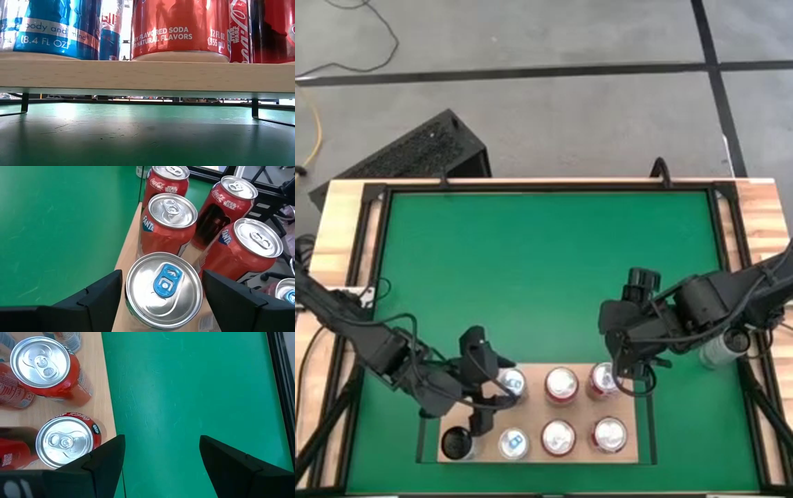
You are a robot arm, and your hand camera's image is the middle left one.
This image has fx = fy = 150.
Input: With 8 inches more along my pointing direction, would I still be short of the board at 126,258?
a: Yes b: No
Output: b
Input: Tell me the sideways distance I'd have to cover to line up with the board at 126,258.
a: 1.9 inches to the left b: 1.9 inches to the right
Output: a
